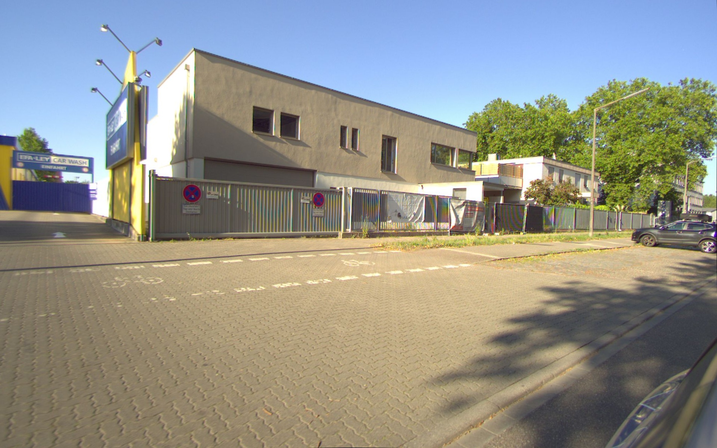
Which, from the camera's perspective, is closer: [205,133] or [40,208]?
[205,133]

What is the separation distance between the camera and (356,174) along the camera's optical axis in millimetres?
22294

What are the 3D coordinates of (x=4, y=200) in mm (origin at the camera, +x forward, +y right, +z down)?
(21320, -20099, -1057)

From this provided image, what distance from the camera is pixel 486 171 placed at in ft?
124

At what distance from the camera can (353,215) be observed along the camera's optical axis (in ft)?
52.3

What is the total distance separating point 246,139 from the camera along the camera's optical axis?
17.8 m

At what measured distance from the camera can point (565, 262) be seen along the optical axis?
37.5 feet

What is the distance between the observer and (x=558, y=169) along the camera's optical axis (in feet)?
132

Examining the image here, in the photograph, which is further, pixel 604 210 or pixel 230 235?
pixel 604 210

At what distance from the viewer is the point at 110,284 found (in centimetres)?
598

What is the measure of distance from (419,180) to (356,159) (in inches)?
226

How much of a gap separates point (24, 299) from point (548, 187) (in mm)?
36506

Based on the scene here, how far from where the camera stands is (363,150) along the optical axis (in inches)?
886

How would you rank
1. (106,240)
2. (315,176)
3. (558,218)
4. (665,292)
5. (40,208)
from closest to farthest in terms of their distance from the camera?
(665,292) < (106,240) < (315,176) < (40,208) < (558,218)

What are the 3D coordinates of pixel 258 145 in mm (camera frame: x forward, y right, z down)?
(18242, -4691, -3511)

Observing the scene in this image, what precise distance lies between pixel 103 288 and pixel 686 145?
2178 inches

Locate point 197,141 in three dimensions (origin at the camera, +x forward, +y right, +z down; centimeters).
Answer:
(1643, -692, -333)

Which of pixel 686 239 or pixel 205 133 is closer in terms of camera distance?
pixel 205 133

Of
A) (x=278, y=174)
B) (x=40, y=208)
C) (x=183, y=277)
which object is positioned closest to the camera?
(x=183, y=277)

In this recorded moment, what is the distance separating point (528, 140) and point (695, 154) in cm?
1911

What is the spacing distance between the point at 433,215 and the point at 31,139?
85880mm

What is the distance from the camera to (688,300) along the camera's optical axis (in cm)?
715

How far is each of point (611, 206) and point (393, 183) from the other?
33630 millimetres
